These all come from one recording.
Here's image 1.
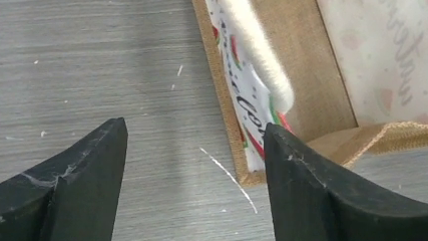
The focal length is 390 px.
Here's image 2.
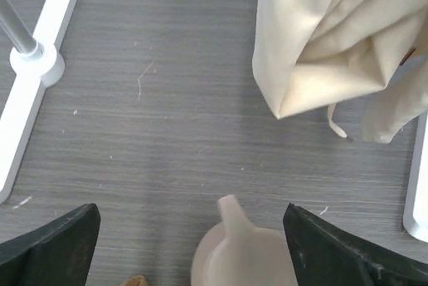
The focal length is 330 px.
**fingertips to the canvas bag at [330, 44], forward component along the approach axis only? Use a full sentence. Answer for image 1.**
For the fingertips to be even with the canvas bag at [330, 44], the arm must advance 20.5 centimetres.

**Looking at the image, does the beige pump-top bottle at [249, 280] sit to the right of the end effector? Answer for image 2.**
Yes.

